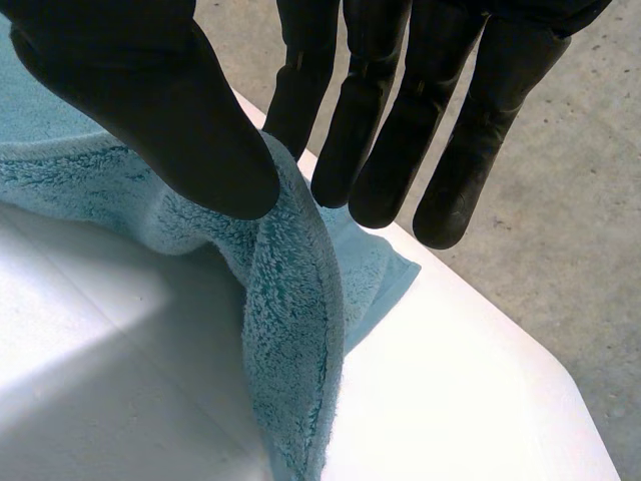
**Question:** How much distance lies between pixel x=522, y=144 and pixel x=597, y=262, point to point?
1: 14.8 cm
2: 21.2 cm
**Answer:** 2: 21.2 cm

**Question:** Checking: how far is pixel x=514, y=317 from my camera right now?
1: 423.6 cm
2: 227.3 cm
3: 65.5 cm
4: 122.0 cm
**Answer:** 3: 65.5 cm

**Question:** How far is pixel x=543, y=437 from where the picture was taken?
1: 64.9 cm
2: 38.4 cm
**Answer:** 2: 38.4 cm

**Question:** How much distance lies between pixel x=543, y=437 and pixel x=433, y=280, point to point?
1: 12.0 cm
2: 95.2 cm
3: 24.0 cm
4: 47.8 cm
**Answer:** 3: 24.0 cm

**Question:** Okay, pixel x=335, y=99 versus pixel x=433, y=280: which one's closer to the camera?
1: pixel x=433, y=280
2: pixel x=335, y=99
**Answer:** 1: pixel x=433, y=280

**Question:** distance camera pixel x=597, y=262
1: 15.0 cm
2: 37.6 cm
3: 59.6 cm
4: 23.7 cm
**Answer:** 3: 59.6 cm

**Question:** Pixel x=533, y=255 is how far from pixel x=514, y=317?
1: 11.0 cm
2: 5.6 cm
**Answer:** 1: 11.0 cm

